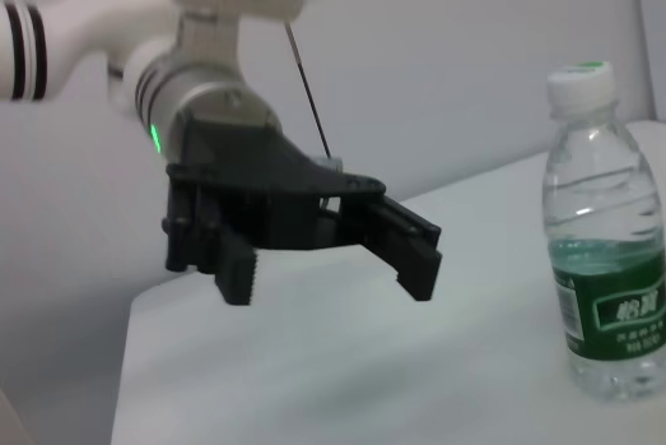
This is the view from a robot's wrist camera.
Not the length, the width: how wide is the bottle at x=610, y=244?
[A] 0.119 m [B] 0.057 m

B

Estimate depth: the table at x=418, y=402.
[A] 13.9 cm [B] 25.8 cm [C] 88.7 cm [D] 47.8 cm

D

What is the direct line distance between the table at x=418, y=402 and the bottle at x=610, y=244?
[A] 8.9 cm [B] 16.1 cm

B

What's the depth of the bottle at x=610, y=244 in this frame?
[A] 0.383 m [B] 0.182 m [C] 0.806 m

A

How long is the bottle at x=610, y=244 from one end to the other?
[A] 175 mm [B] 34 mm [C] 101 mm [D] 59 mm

A

